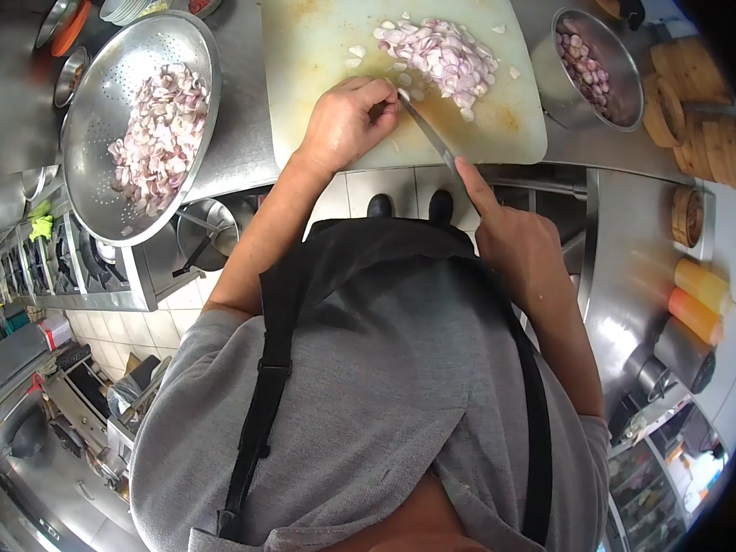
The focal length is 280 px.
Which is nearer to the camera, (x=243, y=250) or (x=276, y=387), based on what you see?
(x=276, y=387)

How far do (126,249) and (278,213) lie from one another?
0.599 m

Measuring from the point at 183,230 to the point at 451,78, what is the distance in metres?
0.857

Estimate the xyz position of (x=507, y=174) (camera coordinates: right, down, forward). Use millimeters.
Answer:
(596, -423, 1039)

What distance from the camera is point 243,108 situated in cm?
35.1

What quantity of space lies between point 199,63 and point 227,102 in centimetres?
8.9

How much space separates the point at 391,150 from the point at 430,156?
0.052 m

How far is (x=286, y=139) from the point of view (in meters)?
0.338

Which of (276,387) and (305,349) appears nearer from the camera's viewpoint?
(276,387)

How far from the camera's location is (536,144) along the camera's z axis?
0.327 metres

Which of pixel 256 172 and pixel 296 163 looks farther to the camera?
pixel 256 172

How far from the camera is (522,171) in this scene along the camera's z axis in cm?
98.0

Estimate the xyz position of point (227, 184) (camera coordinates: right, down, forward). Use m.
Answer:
(-0.219, -0.147, 0.392)

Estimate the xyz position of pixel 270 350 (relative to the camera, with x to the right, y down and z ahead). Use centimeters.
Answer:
(-6.5, 5.1, 17.9)

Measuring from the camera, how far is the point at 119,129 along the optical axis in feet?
1.048

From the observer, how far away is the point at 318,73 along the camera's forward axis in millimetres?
307

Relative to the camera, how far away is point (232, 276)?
300 millimetres

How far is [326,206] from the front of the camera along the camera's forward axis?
1.190 meters

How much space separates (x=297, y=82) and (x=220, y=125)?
160mm

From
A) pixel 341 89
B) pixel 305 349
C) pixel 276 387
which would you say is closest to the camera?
pixel 276 387

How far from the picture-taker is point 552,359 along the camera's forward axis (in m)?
0.229

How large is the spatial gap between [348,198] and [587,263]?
102.0 centimetres

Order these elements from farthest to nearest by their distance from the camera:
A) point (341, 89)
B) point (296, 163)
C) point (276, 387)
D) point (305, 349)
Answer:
point (296, 163) > point (341, 89) > point (305, 349) > point (276, 387)
